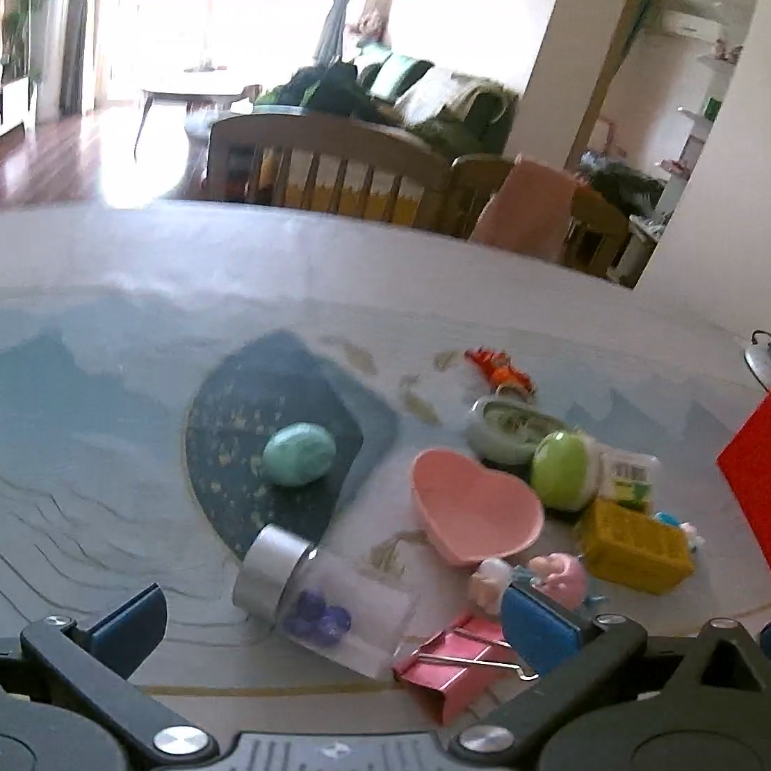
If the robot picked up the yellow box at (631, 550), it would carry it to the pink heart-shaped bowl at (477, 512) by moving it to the left in the frame.
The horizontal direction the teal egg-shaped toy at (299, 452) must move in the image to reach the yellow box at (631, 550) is right.
